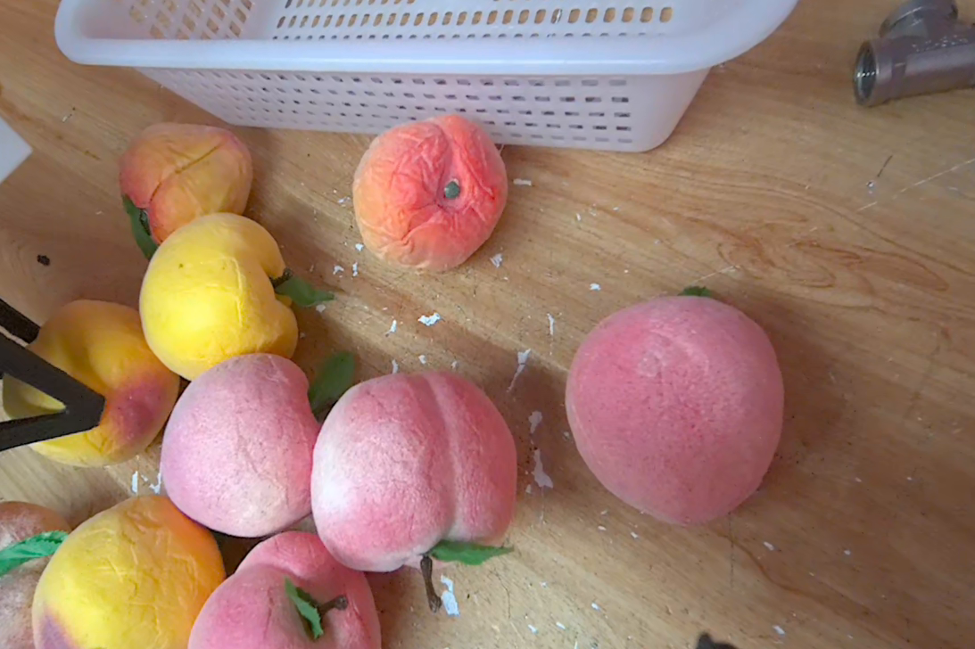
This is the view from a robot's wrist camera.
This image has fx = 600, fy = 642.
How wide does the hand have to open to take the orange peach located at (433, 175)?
~7.0 centimetres
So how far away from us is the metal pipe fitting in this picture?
~24.6 centimetres
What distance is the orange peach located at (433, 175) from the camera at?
~26.0 centimetres
